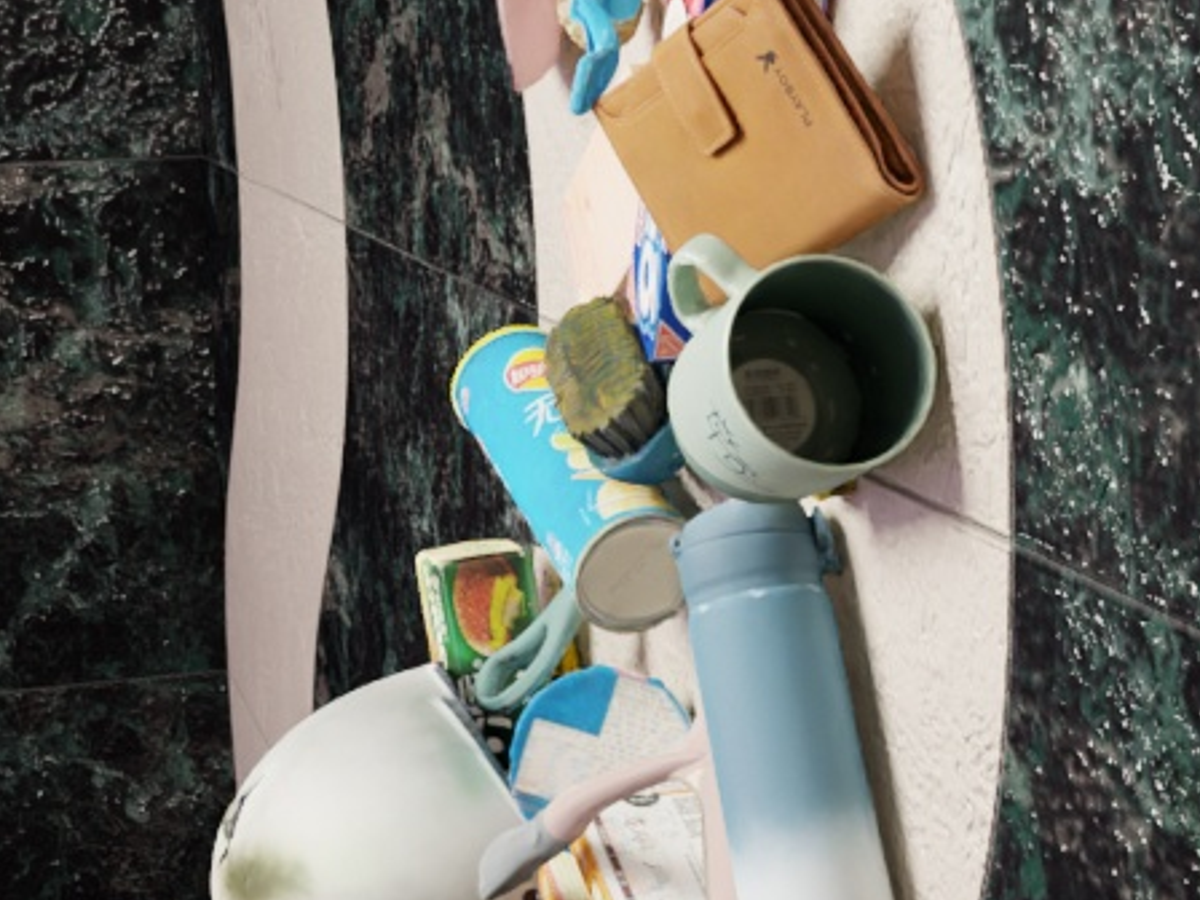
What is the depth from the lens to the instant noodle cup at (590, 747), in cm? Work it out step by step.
Opposite edges: (511, 782), (680, 697)
Real size across the line of sight ~ 10.0 cm
Size in pixels = sqrt((680 - 511)**2 + (782 - 697)**2) = 189 px
Focal length ~ 2460 px
Depth = focal length * real size / size in pixels = 2460 * 10.0 / 189 = 130.2 cm
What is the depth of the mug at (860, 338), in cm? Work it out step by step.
Opposite edges: (669, 373), (940, 373)
Real size across the line of sight ~ 10.6 cm
Size in pixels = 940 - 669 = 271 px
Depth = focal length * real size / size in pixels = 2460 * 10.6 / 271 = 96.2 cm
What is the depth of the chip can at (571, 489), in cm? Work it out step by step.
Opposite edges: (486, 335), (664, 620)
Real size across the line of sight ~ 17.5 cm
Size in pixels = sqrt((664 - 486)**2 + (620 - 335)**2) = 336 px
Depth = focal length * real size / size in pixels = 2460 * 17.5 / 336 = 128.1 cm
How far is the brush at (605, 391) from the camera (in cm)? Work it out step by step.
Opposite edges: (574, 306), (661, 485)
Real size across the line of sight ~ 9.9 cm
Size in pixels = sqrt((661 - 574)**2 + (485 - 306)**2) = 199 px
Depth = focal length * real size / size in pixels = 2460 * 9.9 / 199 = 122.4 cm
